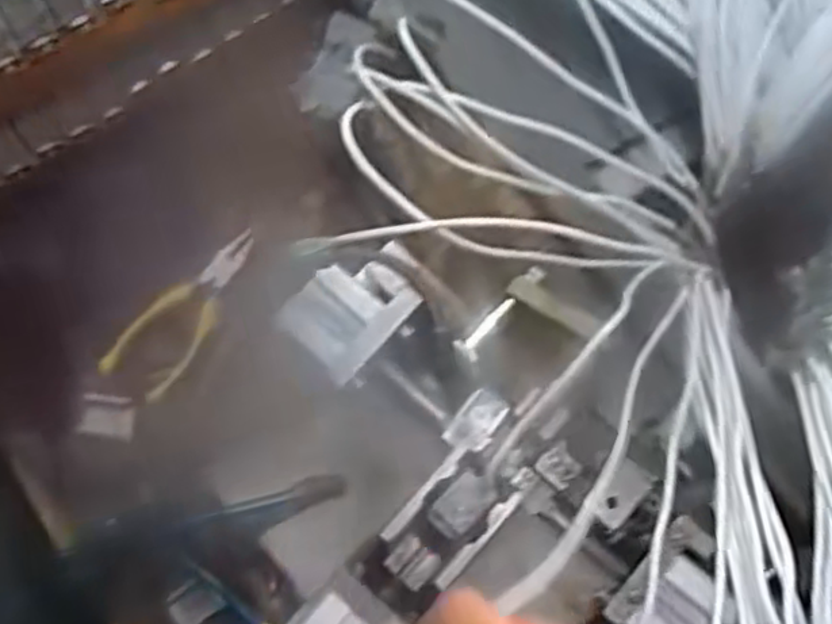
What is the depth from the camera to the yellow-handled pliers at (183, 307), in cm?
58.8
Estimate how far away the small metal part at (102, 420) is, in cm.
56.2
